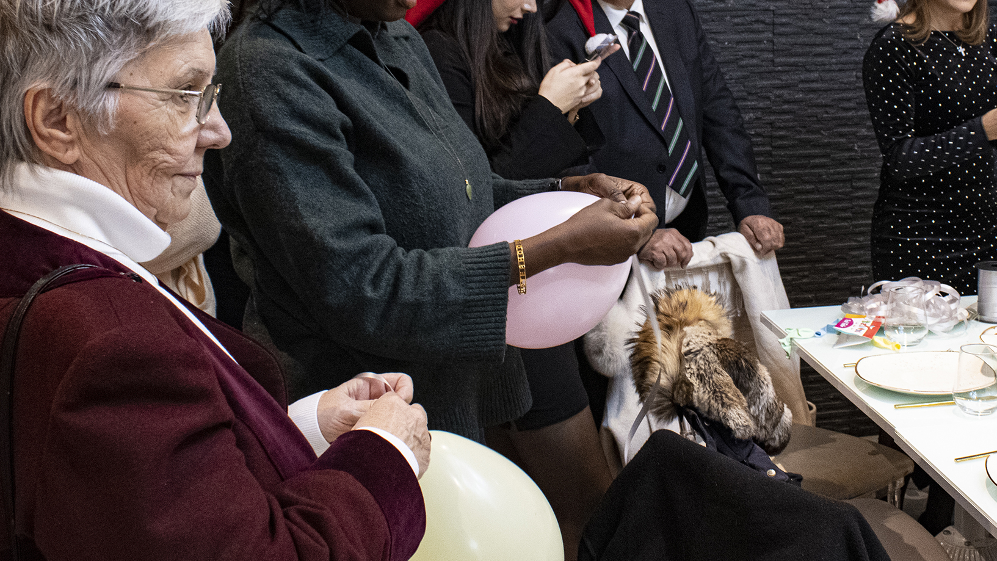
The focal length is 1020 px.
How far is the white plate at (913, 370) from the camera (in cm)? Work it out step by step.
Endpoints: (856, 372), (956, 372)
Real size ≈ 19.7 cm
Size in the image = 956 - 856 = 100 px
Distance = focal length * real size / size in the image = 1020 * 19.7 / 100 = 200.9 cm
